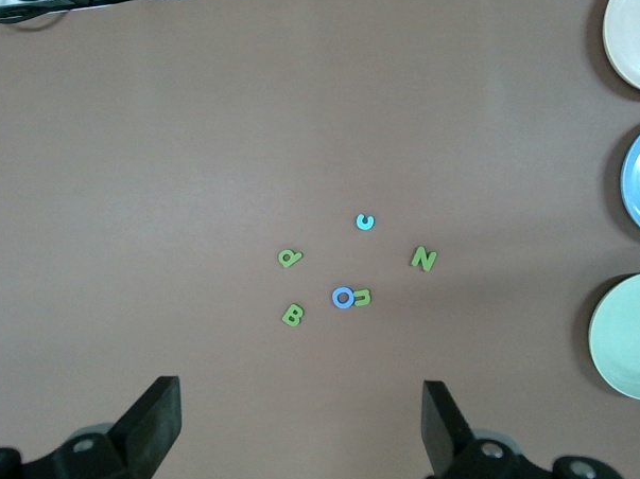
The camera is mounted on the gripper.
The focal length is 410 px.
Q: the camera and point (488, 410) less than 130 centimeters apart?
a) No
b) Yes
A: b
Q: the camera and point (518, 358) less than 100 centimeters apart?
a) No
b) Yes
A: b
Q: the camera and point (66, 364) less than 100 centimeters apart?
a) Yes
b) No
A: a
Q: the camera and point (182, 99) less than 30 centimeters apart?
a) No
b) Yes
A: a
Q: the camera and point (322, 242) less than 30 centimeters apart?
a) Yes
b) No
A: b
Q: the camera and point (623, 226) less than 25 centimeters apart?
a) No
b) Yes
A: a
